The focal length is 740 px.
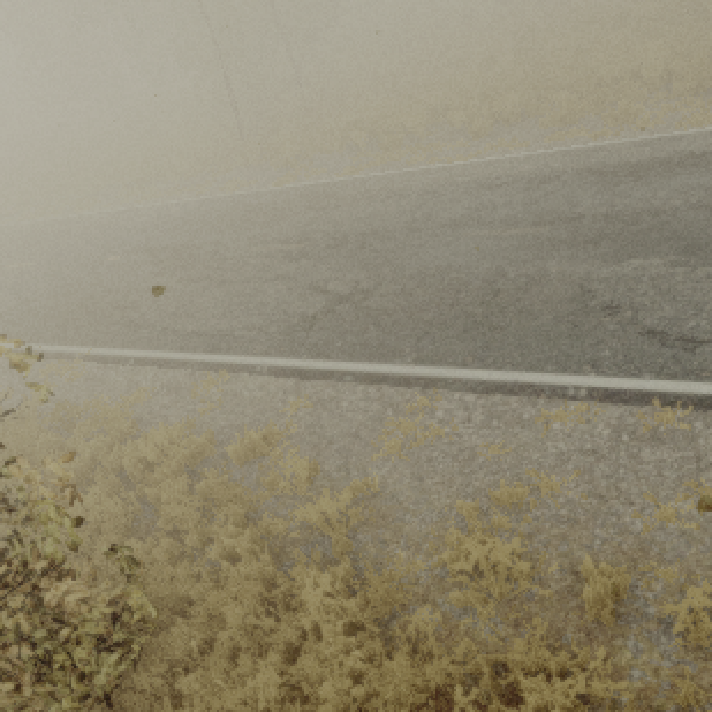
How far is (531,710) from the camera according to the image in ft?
18.6

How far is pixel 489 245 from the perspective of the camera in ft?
40.7

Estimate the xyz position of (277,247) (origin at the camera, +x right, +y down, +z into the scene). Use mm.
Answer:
(-1673, -2158, 15436)

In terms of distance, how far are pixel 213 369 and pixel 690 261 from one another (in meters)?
7.21

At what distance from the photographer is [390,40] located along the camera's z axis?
3020 centimetres

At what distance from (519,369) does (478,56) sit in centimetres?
1671

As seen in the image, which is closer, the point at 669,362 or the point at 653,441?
the point at 653,441

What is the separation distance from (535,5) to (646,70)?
11.9 metres

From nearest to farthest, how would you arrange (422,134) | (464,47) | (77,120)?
(422,134) < (464,47) < (77,120)

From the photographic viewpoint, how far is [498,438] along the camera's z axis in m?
8.72

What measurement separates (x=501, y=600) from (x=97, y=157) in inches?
1169

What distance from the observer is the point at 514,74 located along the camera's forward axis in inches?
798

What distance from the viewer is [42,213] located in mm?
26663

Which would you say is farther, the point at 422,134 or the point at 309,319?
the point at 422,134

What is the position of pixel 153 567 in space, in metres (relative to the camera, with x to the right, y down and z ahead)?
(-2.39, 2.50, 8.26)

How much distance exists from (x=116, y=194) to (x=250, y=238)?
1139cm

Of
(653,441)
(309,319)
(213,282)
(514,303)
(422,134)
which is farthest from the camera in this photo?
(422,134)

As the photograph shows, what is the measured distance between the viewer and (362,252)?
45.3 ft

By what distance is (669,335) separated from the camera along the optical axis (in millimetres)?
9047

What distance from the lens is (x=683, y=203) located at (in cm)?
1150

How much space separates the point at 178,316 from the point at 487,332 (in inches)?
259

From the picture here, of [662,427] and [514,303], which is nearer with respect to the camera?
[662,427]

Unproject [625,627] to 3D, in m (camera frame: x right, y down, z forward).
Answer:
(2.25, 2.31, 6.19)
